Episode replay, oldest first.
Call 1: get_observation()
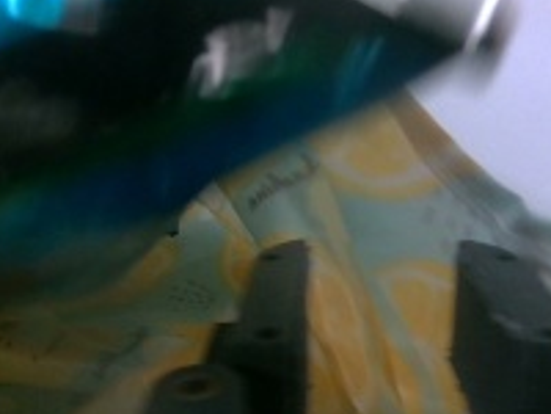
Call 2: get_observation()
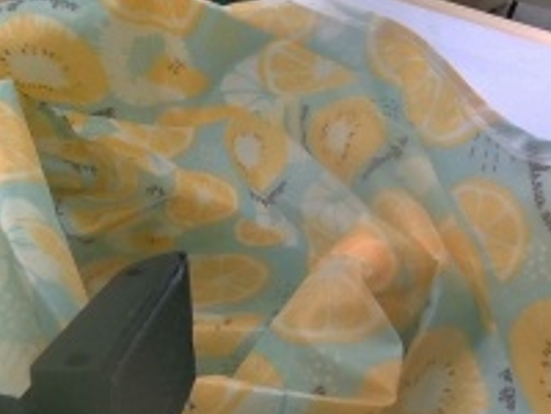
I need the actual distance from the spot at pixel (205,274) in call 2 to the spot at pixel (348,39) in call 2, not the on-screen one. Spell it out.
Nine centimetres.
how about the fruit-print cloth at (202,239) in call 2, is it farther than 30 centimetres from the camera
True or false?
False.
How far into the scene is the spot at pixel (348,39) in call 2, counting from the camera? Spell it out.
Nineteen centimetres.
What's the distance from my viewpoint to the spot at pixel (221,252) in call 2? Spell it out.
Twenty-one centimetres.
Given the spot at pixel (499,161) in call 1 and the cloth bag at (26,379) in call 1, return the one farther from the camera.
The spot at pixel (499,161) in call 1.
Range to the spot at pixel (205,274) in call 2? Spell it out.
Twenty-one centimetres.
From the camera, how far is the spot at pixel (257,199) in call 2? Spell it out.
Twenty centimetres.
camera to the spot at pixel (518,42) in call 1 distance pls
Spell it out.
Twenty-nine centimetres.
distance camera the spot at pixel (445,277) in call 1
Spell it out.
Twenty centimetres.
